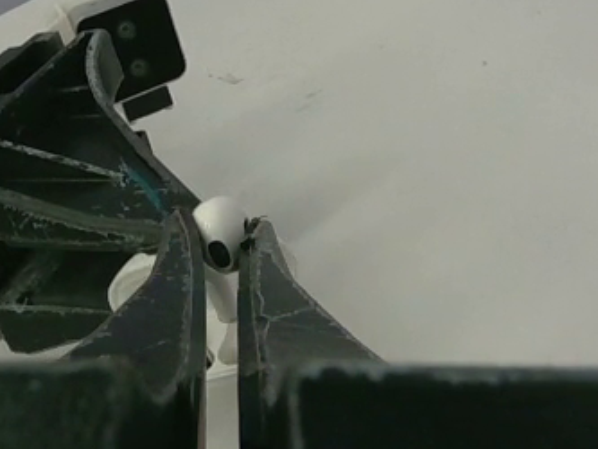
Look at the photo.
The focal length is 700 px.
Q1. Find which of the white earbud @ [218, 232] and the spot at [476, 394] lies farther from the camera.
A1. The white earbud @ [218, 232].

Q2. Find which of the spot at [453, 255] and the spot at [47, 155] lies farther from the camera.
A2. The spot at [453, 255].

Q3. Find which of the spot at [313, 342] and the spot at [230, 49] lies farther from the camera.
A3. The spot at [230, 49].

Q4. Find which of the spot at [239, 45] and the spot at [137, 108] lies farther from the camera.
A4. The spot at [239, 45].

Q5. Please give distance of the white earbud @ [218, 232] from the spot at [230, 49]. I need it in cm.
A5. ~41 cm.

